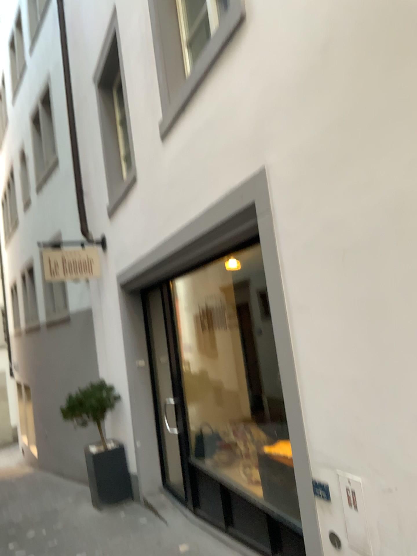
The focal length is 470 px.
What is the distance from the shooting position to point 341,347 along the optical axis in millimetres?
1904

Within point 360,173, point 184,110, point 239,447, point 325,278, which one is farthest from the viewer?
point 239,447

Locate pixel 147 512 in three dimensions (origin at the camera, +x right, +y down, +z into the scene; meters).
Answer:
(-0.62, 2.51, 4.87)

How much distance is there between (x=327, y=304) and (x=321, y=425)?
0.55 metres

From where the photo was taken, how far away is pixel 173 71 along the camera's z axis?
12.5ft

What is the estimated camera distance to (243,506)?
3.50 m

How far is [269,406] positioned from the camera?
195 inches

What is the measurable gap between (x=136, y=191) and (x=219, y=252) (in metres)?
1.62

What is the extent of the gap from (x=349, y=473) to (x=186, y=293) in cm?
306

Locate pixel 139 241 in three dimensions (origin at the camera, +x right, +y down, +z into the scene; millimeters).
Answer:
(-661, -298, 4504)

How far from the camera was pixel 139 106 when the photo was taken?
4.17 m

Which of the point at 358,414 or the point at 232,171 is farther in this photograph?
the point at 232,171

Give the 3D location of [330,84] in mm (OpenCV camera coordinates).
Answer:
(480, -733, 1826)

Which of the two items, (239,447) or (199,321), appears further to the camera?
(199,321)

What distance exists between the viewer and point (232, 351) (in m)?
4.88

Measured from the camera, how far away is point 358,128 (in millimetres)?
1712

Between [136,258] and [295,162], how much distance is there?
271 cm

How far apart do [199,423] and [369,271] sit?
337cm

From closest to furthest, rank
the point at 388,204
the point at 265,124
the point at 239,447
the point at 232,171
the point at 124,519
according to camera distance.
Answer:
the point at 388,204, the point at 265,124, the point at 232,171, the point at 239,447, the point at 124,519

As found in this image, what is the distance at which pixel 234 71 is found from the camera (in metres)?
2.54

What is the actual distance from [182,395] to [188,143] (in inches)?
101

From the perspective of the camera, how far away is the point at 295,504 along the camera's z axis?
2.92 m

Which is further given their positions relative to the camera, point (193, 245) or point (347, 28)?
point (193, 245)
